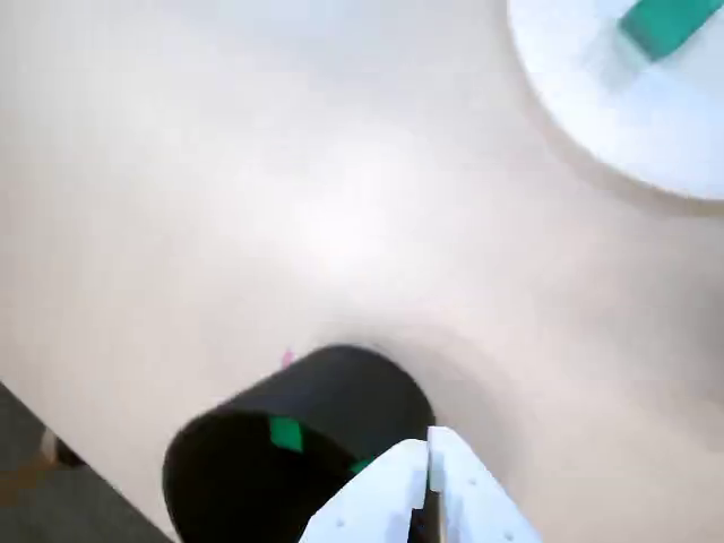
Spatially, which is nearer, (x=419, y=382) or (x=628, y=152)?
(x=628, y=152)

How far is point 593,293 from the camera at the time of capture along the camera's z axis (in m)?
0.204

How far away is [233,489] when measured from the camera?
234 millimetres

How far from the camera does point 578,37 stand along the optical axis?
6.95 inches

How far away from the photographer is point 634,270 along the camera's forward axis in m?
0.194

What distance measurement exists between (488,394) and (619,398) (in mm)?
65

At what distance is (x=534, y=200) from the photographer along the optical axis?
20.1 centimetres

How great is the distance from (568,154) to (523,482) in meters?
0.189

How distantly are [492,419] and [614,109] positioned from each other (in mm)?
173

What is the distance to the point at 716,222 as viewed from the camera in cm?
17.8

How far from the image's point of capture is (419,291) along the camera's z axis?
0.233 meters

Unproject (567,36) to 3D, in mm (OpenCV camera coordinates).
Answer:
(108, -118, 178)

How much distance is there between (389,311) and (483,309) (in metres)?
0.054

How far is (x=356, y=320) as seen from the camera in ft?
0.822

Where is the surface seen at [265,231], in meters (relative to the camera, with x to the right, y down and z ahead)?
(-0.042, -0.043, 0.254)

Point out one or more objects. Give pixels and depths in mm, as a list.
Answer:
- pot (339, 390): 187 mm
- plate (634, 125): 178 mm
